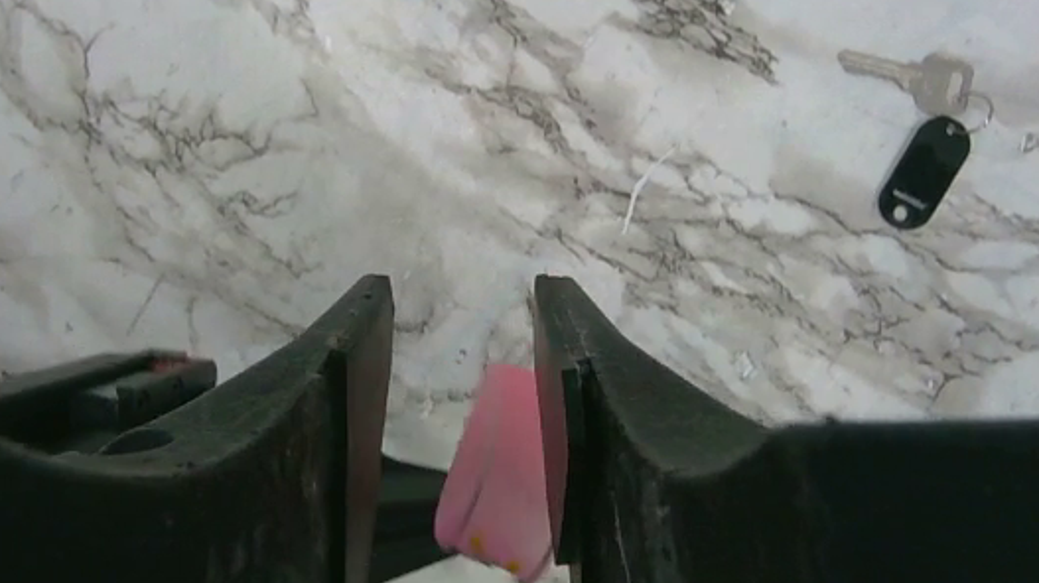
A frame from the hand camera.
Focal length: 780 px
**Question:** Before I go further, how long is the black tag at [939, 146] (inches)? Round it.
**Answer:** 2 inches

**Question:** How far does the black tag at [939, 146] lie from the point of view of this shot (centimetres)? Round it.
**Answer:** 31 centimetres

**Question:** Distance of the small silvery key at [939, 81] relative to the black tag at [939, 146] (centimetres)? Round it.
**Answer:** 3 centimetres

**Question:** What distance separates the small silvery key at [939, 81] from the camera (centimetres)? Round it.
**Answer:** 31 centimetres

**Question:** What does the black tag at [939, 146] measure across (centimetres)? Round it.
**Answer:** 2 centimetres

